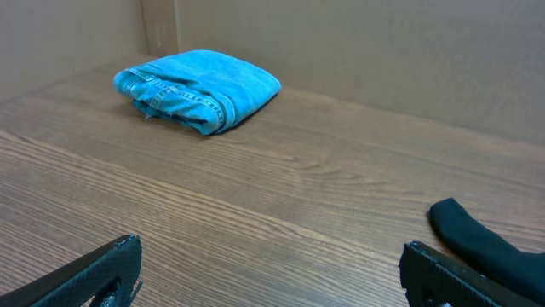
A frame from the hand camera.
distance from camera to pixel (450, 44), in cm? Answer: Approximately 49.6 cm
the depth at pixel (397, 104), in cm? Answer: Approximately 57.7 cm
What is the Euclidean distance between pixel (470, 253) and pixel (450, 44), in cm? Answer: Approximately 38.3 cm
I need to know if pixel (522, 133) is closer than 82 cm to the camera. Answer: Yep
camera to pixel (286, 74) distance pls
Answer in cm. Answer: Approximately 61.4 cm
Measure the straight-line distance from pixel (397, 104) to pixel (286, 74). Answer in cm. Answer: Approximately 24.4 cm
